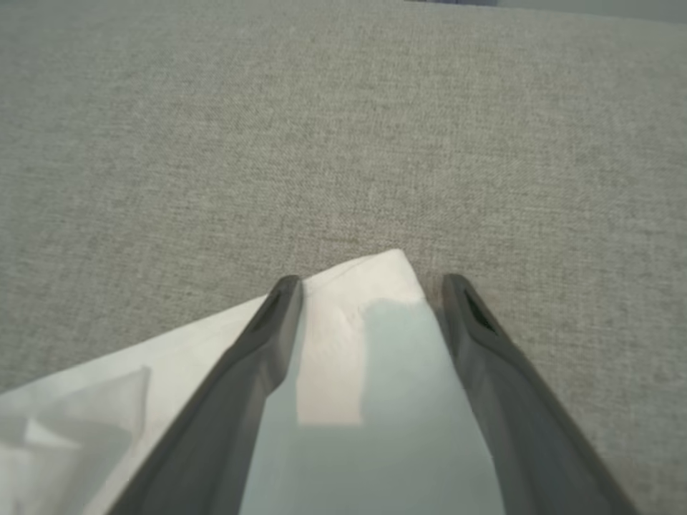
Which one is closer to the lens, the spot at (56, 360) or the spot at (227, 57), in this image?
a) the spot at (227, 57)
b) the spot at (56, 360)
-> b
Measure how far the spot at (323, 89) and the spot at (640, 305) are from each other.
a) 2.5 inches
b) 5.1 inches
-> b
What distance separates the spot at (227, 57) from the spot at (113, 221)?
a) 3.2 inches
b) 2.0 inches
-> a
What's the depth to the spot at (637, 125)?
a) 6.5 inches
b) 9.2 inches
c) 4.6 inches
-> c
dist the spot at (56, 360) to the spot at (626, 159)?
a) 7.8 inches
b) 1.9 inches
c) 3.9 inches
-> a
